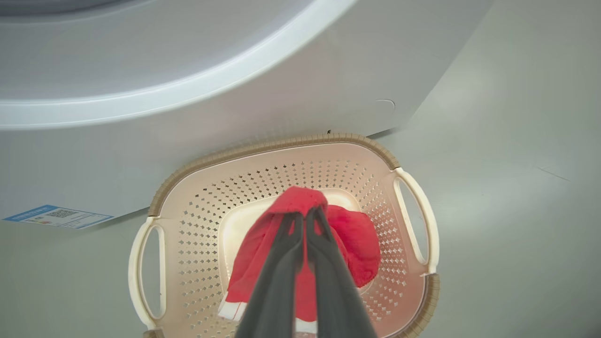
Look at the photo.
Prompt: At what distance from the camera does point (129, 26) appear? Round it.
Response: 14 centimetres

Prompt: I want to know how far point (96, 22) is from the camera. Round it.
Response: 14 centimetres

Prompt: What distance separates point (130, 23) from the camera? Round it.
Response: 14 centimetres

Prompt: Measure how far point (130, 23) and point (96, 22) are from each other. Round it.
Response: 2 centimetres

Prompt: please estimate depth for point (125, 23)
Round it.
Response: 14 centimetres

